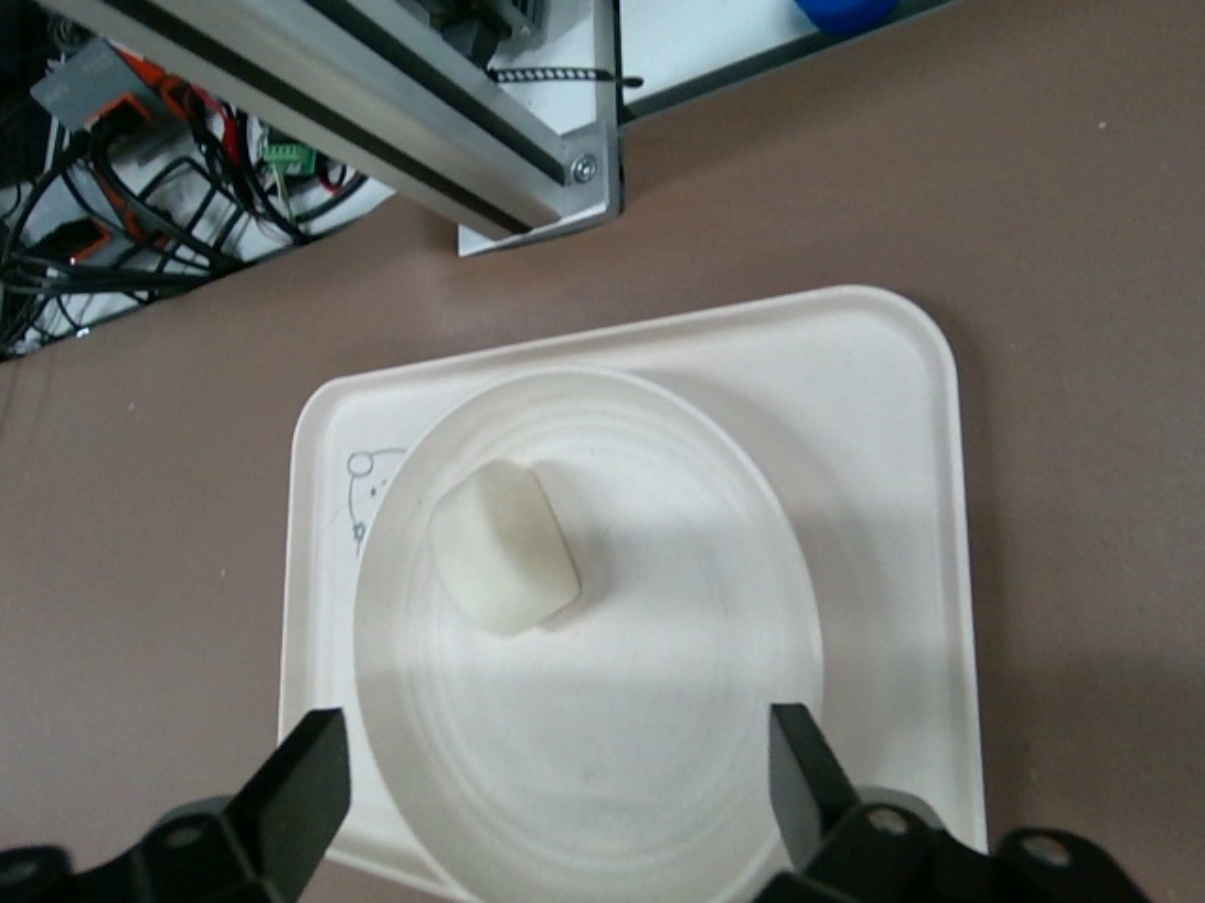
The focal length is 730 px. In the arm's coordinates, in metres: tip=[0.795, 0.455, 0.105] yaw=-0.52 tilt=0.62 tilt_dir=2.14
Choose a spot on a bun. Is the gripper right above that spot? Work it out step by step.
Bun: pixel (499, 546)
Spot straight below the gripper: (729, 666)
Offset right in the image ≈ -0.070 m
Offset up in the image ≈ 0.042 m
Image right, in the arm's axes = (cos(yaw), sin(yaw)) = (cos(-0.52), sin(-0.52)) = (0.868, -0.497)
Image up, in the arm's axes = (-sin(yaw), cos(yaw)) = (0.497, 0.868)
Move = offset right * image right + offset up * image up = -0.070 * (0.868, -0.497) + 0.042 * (0.497, 0.868) = (-0.040, 0.071) m
Target = tip + move = (0.795, 0.455) + (-0.040, 0.071) = (0.755, 0.526) m
Length of the move = sqrt((-0.040)^2 + 0.071^2) = 0.081 m
Lined up (within 0.02 m)? 0.081 >= 0.02, so no
